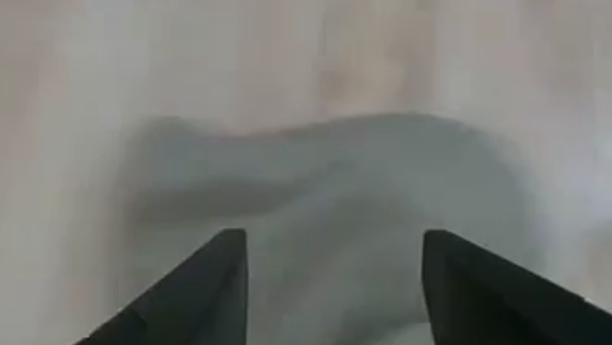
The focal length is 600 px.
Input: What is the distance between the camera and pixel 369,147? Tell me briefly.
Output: Around 12.7 inches.
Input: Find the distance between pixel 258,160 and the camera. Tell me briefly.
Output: Looks like 11.7 inches.
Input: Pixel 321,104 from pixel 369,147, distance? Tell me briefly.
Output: Close to 1.3 inches.
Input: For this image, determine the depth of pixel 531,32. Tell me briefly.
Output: Its depth is about 15.5 inches.
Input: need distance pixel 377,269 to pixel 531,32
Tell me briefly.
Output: It's about 7.9 inches.
